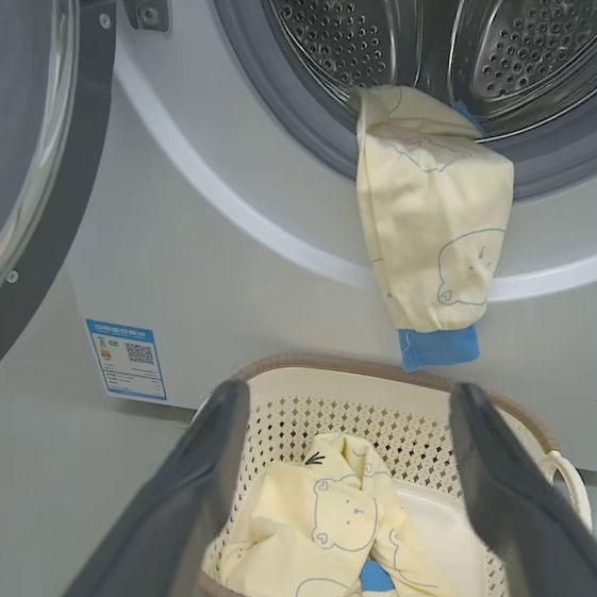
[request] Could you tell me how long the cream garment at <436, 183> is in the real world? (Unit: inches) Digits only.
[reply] 7.0
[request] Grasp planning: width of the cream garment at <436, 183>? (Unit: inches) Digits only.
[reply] 4.2
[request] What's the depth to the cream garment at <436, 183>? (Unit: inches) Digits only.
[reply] 14.5
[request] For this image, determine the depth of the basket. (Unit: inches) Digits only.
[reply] 19.7
